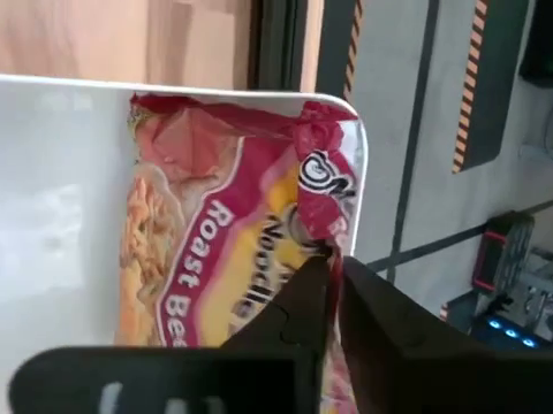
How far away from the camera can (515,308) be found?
3.05 meters

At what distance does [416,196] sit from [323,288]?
1901 mm

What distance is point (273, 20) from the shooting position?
17.6cm

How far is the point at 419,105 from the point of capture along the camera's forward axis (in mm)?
1642

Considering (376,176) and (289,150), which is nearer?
(289,150)

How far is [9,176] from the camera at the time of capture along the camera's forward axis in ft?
0.48

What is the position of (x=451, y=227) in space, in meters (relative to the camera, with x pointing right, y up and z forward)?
(1.048, -0.121, 2.166)

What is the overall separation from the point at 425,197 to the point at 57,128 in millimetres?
1954

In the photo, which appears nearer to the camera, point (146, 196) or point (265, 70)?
point (146, 196)

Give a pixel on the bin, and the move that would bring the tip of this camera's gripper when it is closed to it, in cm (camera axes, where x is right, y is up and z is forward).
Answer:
[28,207], offset (-11.4, 1.9, 4.3)

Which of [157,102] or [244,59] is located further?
[244,59]

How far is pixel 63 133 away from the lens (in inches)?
5.96

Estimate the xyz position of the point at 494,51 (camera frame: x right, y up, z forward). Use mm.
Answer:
(1131, 809, 1851)

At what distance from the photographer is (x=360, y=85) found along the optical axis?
1.39 metres

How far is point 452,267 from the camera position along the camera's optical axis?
234.5 centimetres

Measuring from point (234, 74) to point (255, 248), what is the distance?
0.10 metres

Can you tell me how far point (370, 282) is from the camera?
82 mm

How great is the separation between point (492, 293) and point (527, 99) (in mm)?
1368
